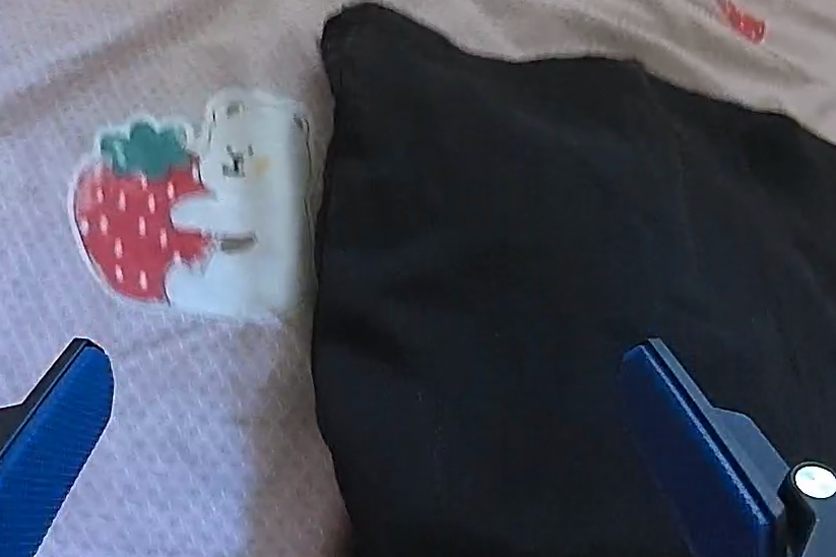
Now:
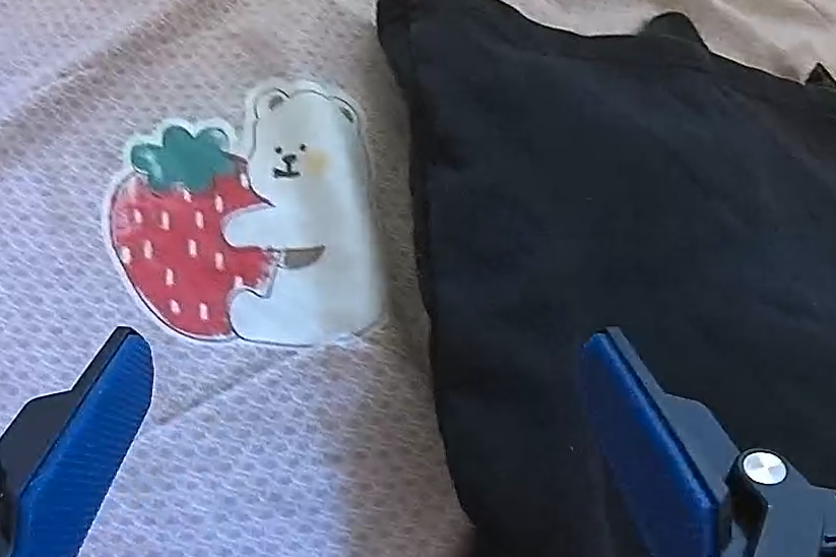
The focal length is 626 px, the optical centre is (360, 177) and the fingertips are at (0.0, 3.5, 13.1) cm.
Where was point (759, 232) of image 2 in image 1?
[670, 243]
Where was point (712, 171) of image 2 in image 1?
[628, 185]
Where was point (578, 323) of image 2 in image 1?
[469, 316]
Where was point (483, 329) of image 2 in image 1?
[382, 317]
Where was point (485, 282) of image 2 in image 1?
[380, 272]
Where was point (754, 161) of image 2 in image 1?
[676, 179]
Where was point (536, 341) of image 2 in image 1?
[431, 332]
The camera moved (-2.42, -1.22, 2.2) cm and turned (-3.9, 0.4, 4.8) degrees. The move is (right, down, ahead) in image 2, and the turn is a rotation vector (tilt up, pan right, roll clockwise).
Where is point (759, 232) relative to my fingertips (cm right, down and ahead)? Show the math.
Same point in image 1: (670, 243)
Lens distortion: too large to triangulate
Depth ≈ 19.1 cm
Right of the camera ≈ 14.3 cm
Down from the camera ≈ 1.9 cm
From the fingertips = (right, down, depth) - fingertips = (14.3, 1.9, 19.1) - (0.0, 3.5, 13.1) = (14.3, -1.6, 6.0) cm
Between the fingers? no
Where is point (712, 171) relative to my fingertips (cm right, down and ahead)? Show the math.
Same point in image 1: (628, 185)
Lens distortion: too large to triangulate
Depth ≈ 20.0 cm
Right of the camera ≈ 12.7 cm
Down from the camera ≈ -0.2 cm
From the fingertips = (right, down, depth) - fingertips = (12.7, -0.2, 20.0) - (0.0, 3.5, 13.1) = (12.7, -3.7, 6.9) cm
Between the fingers? no
